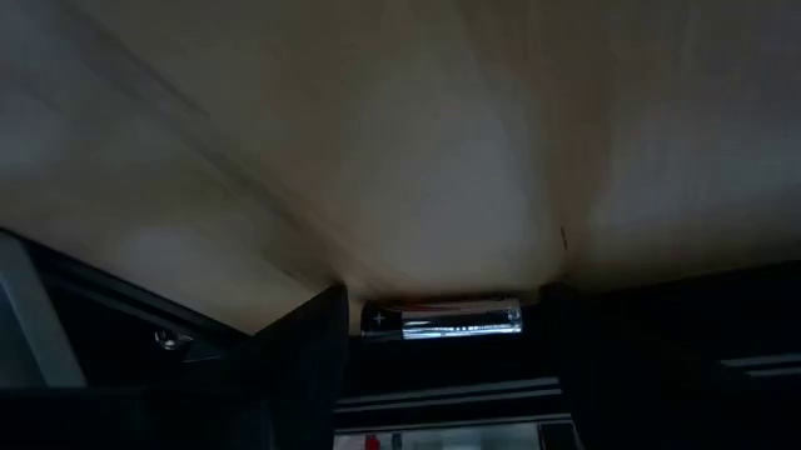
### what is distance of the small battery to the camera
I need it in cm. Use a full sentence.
The picture puts the small battery at a depth of 11.6 centimetres.

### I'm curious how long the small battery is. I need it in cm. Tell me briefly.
The estimated length of the small battery is 4.6 centimetres.

